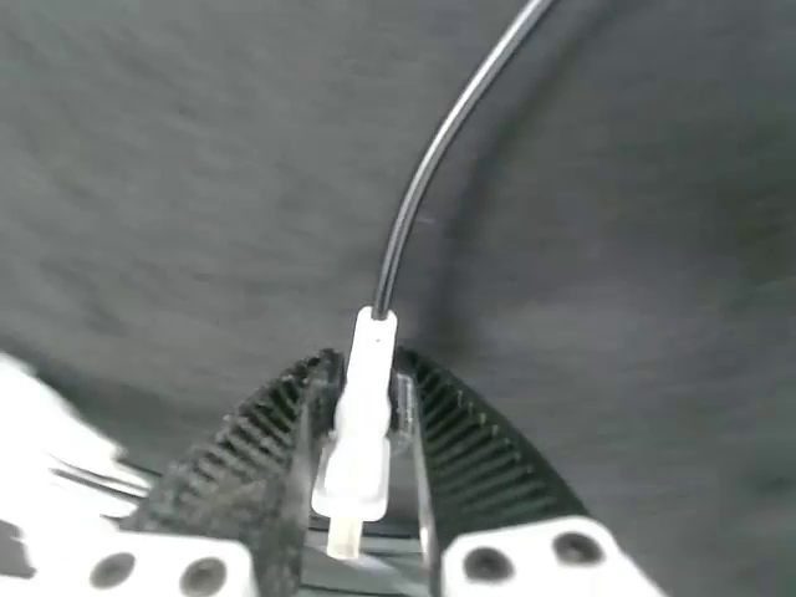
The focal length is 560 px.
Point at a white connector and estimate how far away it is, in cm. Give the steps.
Location: (350, 494)
Opposite edges: (346, 557), (362, 309)
Apparent size = √((362 − 346)² + (557 − 309)²) = 249 px
Actual size ≈ 5.2 cm
Depth = focal length × actual size / apparent size = 560 × 5.2 / 249 = 11.7 cm
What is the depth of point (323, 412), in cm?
11.7
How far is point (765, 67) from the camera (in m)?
0.10
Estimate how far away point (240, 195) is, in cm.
12.3
